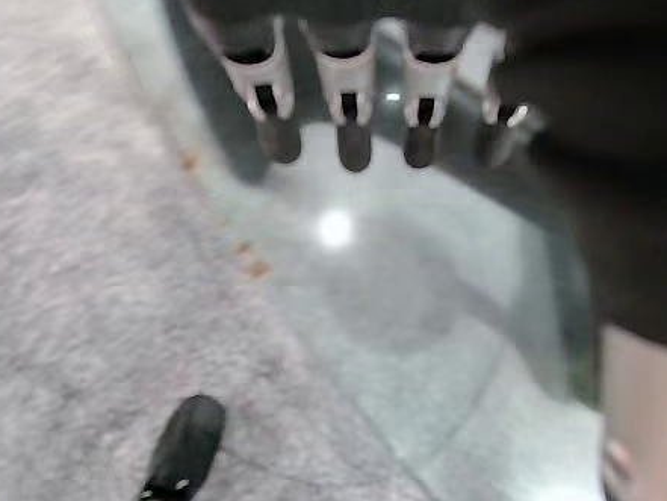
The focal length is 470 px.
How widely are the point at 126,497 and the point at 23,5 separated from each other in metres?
0.721

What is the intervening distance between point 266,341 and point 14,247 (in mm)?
348

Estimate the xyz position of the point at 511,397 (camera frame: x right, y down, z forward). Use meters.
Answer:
(0.119, 0.099, 0.299)

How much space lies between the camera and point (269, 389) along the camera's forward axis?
0.641 meters

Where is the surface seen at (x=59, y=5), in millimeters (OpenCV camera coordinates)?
(-409, -365, 783)

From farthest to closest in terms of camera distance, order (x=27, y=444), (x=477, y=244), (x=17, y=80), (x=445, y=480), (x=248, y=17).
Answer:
(x=17, y=80) → (x=27, y=444) → (x=477, y=244) → (x=445, y=480) → (x=248, y=17)

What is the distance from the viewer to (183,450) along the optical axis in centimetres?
57.1

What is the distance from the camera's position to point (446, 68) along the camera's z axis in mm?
137

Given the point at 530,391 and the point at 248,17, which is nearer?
the point at 248,17

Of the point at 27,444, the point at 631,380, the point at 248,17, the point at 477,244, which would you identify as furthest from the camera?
the point at 27,444

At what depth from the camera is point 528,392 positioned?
30.2cm

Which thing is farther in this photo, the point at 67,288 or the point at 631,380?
the point at 67,288

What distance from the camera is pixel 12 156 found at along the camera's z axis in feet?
2.309

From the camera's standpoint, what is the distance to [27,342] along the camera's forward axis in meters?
0.628

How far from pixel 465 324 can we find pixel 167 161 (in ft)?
1.841

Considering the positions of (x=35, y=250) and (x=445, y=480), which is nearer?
(x=445, y=480)

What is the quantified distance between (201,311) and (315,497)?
11.61 inches

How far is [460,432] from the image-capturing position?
11.32 inches

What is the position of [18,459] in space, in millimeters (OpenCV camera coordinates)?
(-377, 253, 584)

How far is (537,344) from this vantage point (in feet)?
1.030

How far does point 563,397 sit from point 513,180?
0.531 ft

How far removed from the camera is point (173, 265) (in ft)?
2.232

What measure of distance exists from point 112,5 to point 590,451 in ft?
1.485
